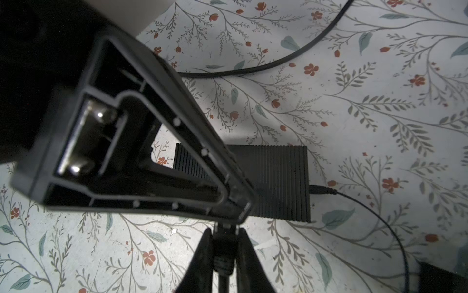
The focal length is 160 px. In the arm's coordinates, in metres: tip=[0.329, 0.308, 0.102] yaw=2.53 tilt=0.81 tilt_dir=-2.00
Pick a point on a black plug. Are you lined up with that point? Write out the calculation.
Black plug: pixel (224, 253)
Where the gripper would land if it went straight down: (223, 236)
Error right in the picture ≈ 0.003 m
Error up in the picture ≈ -0.005 m
Picture right, in the arm's axes = (cos(yaw), sin(yaw)) = (cos(2.53), sin(2.53)) = (-0.819, 0.574)
Picture up, in the arm's axes = (-sin(yaw), cos(yaw)) = (-0.574, -0.819)
Move = error right * picture right + error up * picture up = 0.003 * (-0.819, 0.574) + (-0.005) * (-0.574, -0.819) = (0.000, 0.006) m
Target = tip + move = (0.329, 0.308) + (0.000, 0.006) = (0.329, 0.314) m
Length of the move = sqrt(0.000^2 + 0.006^2) = 0.006 m
Lined up (within 0.02 m)? 0.006 < 0.02, so yes
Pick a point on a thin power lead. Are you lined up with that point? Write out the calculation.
Thin power lead: pixel (322, 190)
Where the gripper would land if it went straight down: (223, 236)
Error right in the picture ≈ 0.081 m
Error up in the picture ≈ 0.027 m
Picture right, in the arm's axes = (cos(yaw), sin(yaw)) = (cos(2.53), sin(2.53)) = (-0.819, 0.574)
Picture up, in the arm's axes = (-sin(yaw), cos(yaw)) = (-0.574, -0.819)
Move = error right * picture right + error up * picture up = 0.081 * (-0.819, 0.574) + 0.027 * (-0.574, -0.819) = (-0.082, 0.024) m
Target = tip + move = (0.329, 0.308) + (-0.082, 0.024) = (0.247, 0.332) m
Length of the move = sqrt((-0.082)^2 + 0.024^2) = 0.085 m
Lined up (within 0.02 m)? 0.085 >= 0.02, so no
